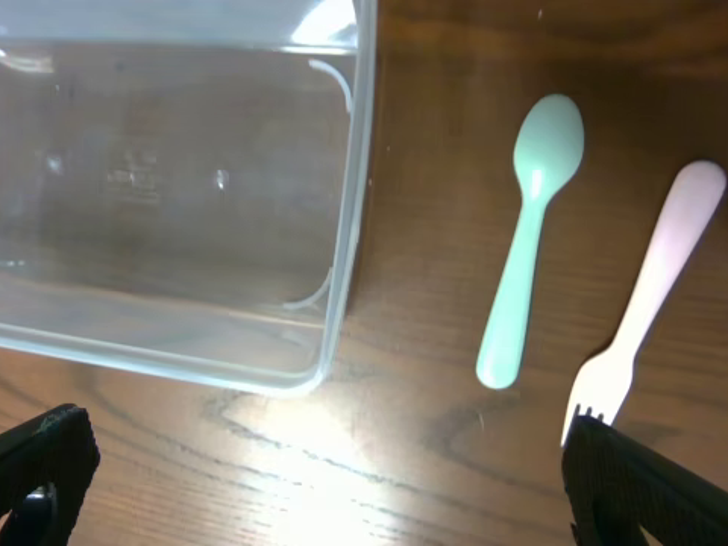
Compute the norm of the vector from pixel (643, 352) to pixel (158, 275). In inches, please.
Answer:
11.1 in
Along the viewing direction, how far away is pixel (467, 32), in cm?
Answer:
27.1 cm
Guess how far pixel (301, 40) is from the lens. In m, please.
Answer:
0.281 m
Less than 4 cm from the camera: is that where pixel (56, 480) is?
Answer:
no
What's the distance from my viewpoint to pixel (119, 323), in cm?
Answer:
30.8 cm
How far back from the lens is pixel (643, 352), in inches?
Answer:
10.6 in
